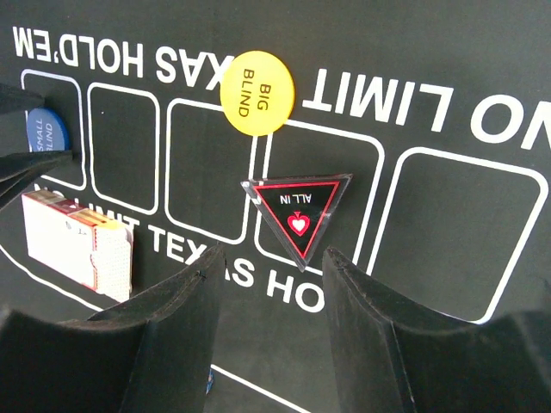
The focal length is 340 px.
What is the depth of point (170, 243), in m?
0.272
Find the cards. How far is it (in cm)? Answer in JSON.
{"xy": [78, 242], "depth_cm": 28.6}
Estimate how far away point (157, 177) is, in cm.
25.7
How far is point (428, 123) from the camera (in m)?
0.174
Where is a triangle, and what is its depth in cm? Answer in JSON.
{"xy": [297, 211], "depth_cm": 21.1}
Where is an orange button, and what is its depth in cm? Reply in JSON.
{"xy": [256, 94], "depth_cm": 20.3}
